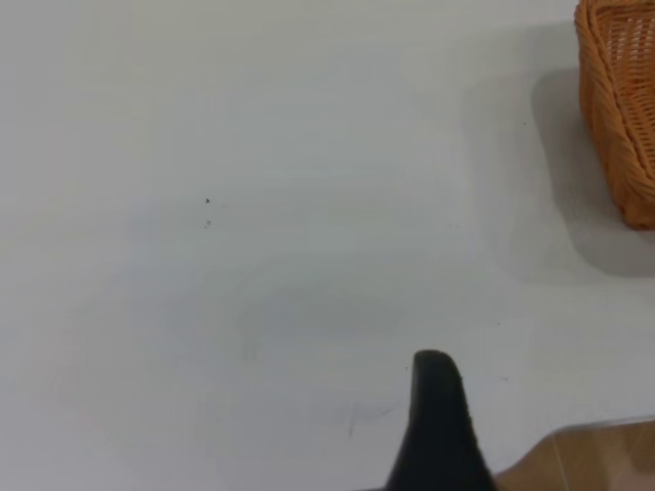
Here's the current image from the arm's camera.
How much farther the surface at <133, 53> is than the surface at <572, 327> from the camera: twelve centimetres.
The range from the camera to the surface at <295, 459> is forty centimetres.
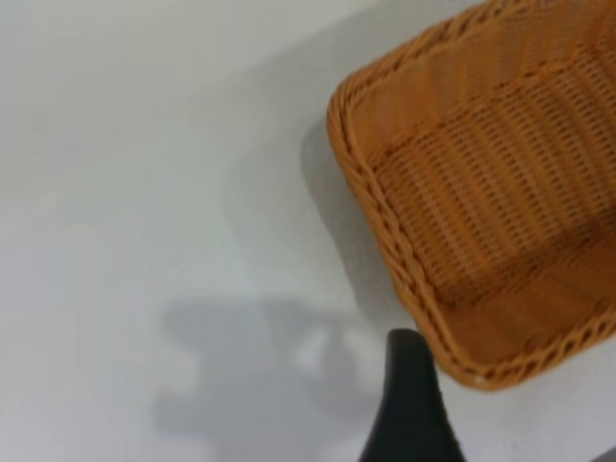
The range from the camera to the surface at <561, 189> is forty-three centimetres.
